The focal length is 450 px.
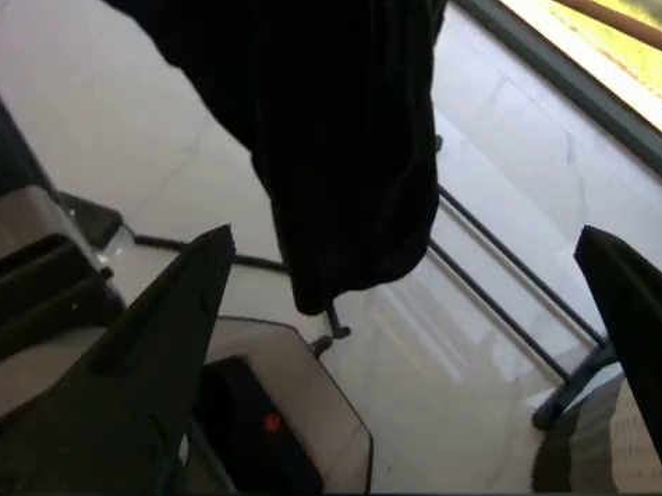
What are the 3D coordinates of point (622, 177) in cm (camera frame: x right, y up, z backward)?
(70.4, 17.0, -103.2)

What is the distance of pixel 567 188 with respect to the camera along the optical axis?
3.371 ft

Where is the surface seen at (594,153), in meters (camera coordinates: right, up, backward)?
(0.651, 0.233, -1.063)

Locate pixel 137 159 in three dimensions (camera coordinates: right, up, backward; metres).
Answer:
(-0.437, 0.201, -1.060)

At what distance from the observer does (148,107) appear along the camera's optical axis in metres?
1.119

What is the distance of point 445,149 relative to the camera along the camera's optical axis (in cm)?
108.9

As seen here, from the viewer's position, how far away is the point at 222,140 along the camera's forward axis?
1089mm

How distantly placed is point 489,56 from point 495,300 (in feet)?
2.317

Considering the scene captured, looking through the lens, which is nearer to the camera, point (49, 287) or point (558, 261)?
point (49, 287)

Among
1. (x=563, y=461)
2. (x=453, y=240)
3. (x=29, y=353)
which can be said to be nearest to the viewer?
(x=29, y=353)

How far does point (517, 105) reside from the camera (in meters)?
1.136

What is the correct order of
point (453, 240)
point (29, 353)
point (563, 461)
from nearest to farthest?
point (29, 353) < point (563, 461) < point (453, 240)

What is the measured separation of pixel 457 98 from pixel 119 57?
871 mm

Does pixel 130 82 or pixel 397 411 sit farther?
pixel 130 82

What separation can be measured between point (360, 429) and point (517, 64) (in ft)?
3.383

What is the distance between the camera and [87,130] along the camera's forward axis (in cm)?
108.8

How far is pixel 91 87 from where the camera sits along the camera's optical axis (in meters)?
1.142

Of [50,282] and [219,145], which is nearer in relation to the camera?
[50,282]

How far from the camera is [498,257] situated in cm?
96.5

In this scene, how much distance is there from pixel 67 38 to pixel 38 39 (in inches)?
2.79

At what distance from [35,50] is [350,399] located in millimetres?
1156

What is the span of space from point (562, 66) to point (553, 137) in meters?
0.207

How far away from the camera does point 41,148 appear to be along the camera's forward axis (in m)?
1.070
